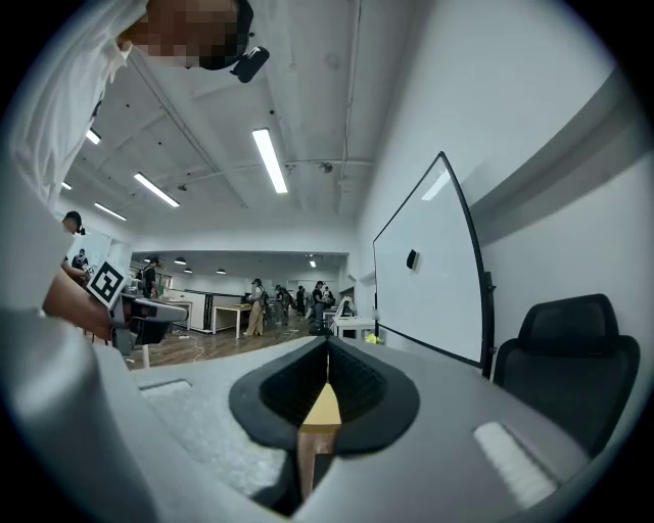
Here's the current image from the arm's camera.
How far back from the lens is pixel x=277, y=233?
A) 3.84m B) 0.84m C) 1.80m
A
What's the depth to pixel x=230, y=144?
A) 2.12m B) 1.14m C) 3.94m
A
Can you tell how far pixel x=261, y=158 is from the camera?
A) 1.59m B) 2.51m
B
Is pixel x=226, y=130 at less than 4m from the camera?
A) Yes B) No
A
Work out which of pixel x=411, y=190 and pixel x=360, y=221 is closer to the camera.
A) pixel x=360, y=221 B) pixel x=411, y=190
B
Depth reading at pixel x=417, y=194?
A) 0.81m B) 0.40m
A
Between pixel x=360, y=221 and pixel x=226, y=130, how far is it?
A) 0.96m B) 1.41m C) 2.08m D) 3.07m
D
